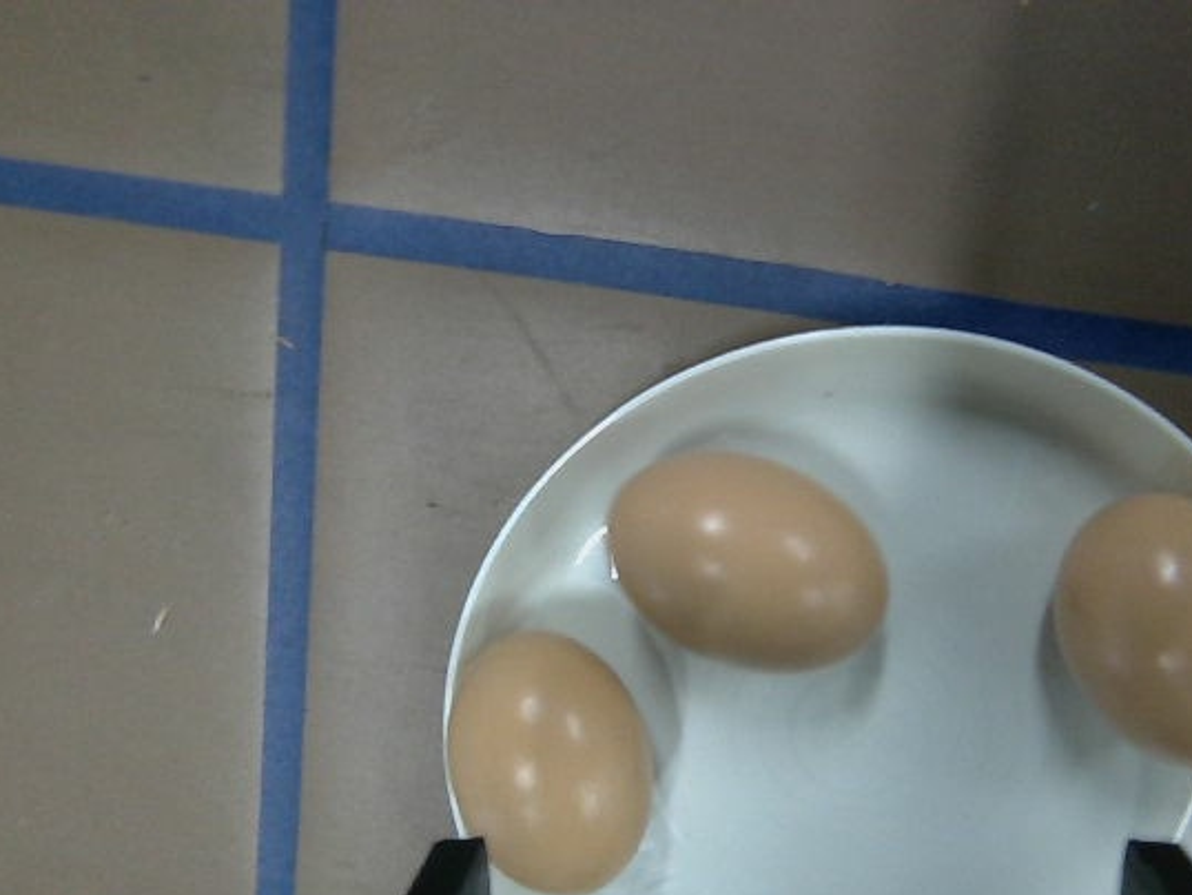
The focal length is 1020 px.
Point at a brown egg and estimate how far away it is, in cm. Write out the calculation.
Location: (550, 752)
Edge pixels: (550, 634), (550, 891)
Size in pixels = 891 - 634 = 257 px
Actual size ≈ 5.2 cm
Depth = focal length * actual size / size in pixels = 1020 * 5.2 / 257 = 20.6 cm
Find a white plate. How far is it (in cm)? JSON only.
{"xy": [876, 869], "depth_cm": 24.0}
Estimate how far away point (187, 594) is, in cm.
23.8
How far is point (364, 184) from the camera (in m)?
0.212
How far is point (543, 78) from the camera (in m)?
0.205
